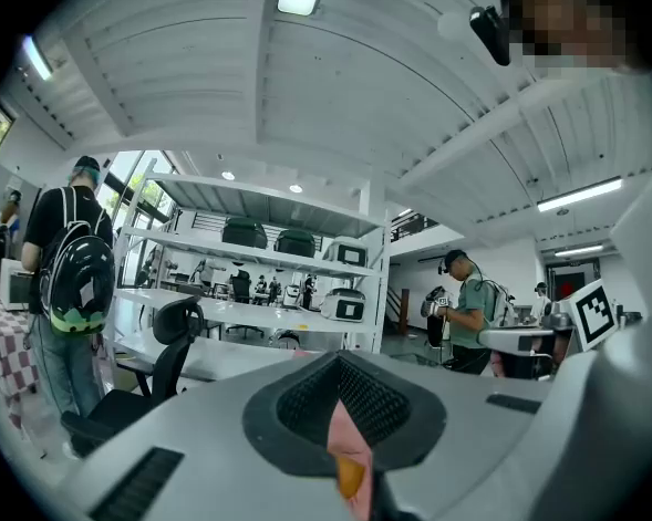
**What distance separates the surface at [352, 320] from the surface at [200, 290], in meters? Roughly is fine. Leave out the unit.**
1.4

**How long would a straight line from the surface at [235, 334] to the surface at [320, 235] be, in meters? Roughly is fine. Leave out the unit.**
2.2

**What's the distance to the surface at [348, 117] from the camera position, in meters? Roughly is fine. Leave out the unit.**
1.3

**Is it more than 1.2 metres from the camera to the surface at [235, 334]?**
Yes

**What's the z-distance of the surface at [320, 235] from the camera, in meters? Roughly is fine. Leave out the unit.**
1.7

**The surface at [454, 186] — depth, in meters? Roughly is fine. Leave out the unit.**
1.8

**What's the length of the vector from the surface at [376, 266] to the surface at [348, 117], in meters? Roughly is fine. Leave out the unit.**
1.5

**Quick one: depth of the surface at [200, 290], in meters? Roughly is fine. Leave out the unit.**
1.4

